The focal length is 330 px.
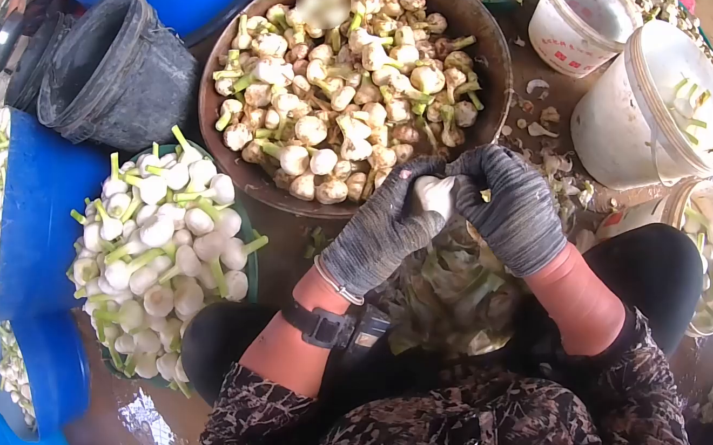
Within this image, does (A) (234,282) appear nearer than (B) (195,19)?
Yes

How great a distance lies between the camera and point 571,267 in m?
0.258

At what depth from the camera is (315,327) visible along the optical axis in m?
0.291

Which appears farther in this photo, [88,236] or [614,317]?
[88,236]

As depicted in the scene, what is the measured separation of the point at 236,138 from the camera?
0.628 meters

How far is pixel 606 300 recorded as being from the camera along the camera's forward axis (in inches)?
9.65

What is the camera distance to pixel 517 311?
21.02 inches

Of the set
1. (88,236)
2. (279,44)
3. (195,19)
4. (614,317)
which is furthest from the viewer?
(195,19)

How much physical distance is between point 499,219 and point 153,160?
2.086ft

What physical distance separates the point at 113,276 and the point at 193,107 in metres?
0.455

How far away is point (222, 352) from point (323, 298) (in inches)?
6.13

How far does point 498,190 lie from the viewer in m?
0.268

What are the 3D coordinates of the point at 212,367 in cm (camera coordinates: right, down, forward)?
(-16.9, 16.8, 33.6)

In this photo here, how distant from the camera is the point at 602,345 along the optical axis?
23.7 centimetres

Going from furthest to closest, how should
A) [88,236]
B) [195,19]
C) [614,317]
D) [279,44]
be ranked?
[195,19] > [279,44] > [88,236] > [614,317]

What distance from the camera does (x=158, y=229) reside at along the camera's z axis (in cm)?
48.8

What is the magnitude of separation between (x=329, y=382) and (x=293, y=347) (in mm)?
66

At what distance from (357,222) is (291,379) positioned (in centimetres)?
16.1

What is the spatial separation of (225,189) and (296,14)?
426mm

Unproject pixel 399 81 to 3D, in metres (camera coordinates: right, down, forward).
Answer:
(0.080, -0.265, 0.580)

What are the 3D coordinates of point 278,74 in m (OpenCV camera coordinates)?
(-0.156, -0.304, 0.617)

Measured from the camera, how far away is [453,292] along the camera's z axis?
563 millimetres

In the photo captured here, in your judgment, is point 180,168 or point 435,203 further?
point 180,168
